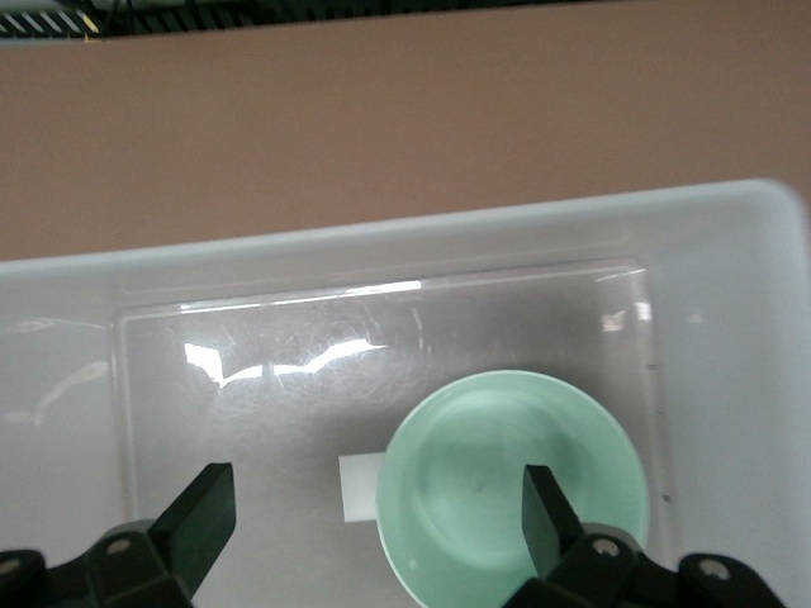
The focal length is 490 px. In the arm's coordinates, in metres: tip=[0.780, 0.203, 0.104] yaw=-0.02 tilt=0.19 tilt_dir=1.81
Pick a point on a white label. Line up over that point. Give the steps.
White label: pixel (361, 487)
Where the gripper would land: (397, 449)
Gap right in the image ~ -0.022 m
Gap up in the image ~ -0.024 m
Image right, in the arm's axes = (cos(yaw), sin(yaw)) = (cos(-0.02), sin(-0.02)) = (1.000, -0.020)
Image up, in the arm's axes = (-sin(yaw), cos(yaw)) = (0.020, 1.000)
Move = gap right * image right + gap up * image up = -0.022 * (1.000, -0.020) + (-0.024) * (0.020, 1.000) = (-0.022, -0.024) m
Goal = tip + move = (0.780, 0.203) + (-0.022, -0.024) = (0.758, 0.179) m
Distance to move = sqrt((-0.022)**2 + (-0.024)**2) = 0.033 m
Lined up to begin with (within 0.02 m)? 0.033 >= 0.02, so no
